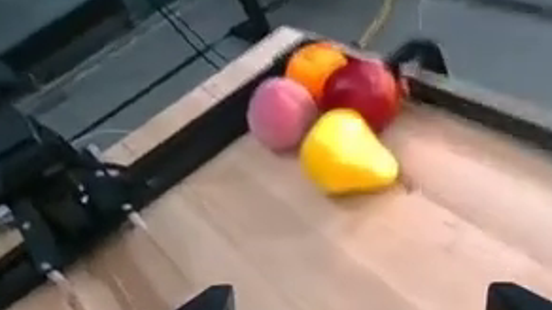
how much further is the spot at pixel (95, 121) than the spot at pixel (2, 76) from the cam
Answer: 2.609 m.
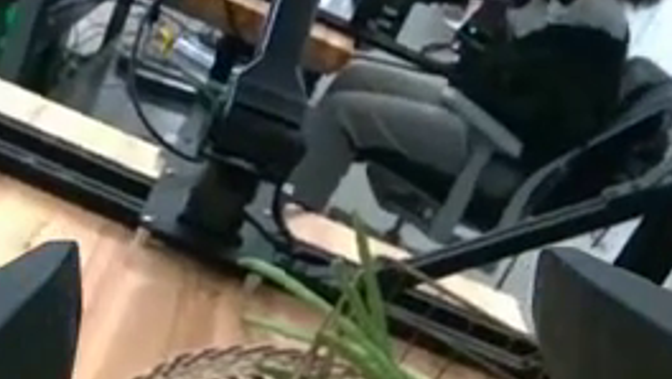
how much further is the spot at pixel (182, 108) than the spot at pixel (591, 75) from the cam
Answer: 0.839 m.
